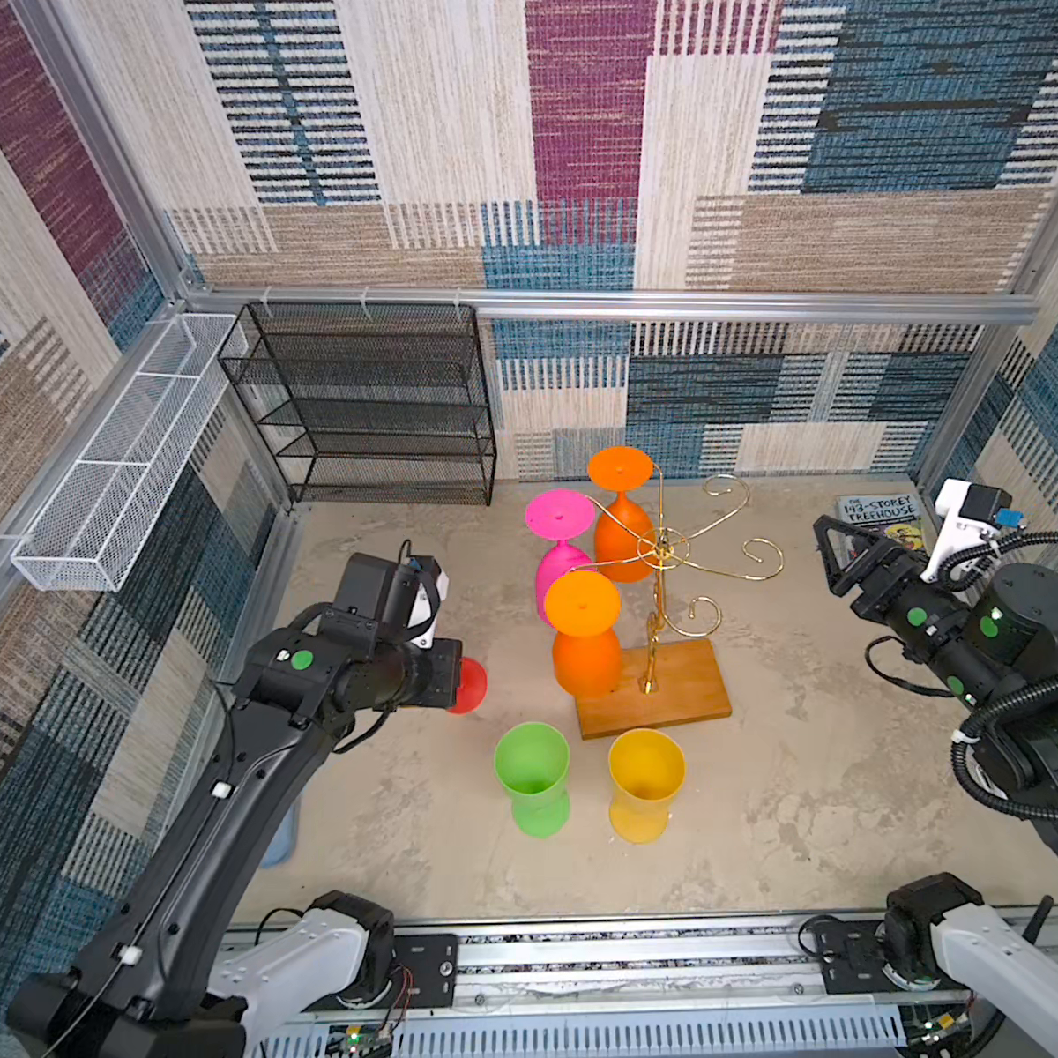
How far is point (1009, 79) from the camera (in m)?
0.78
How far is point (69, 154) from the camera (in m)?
0.76
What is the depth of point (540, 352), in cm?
106.8
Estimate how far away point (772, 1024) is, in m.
0.72
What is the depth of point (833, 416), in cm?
118.3
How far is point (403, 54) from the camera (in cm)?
73.9
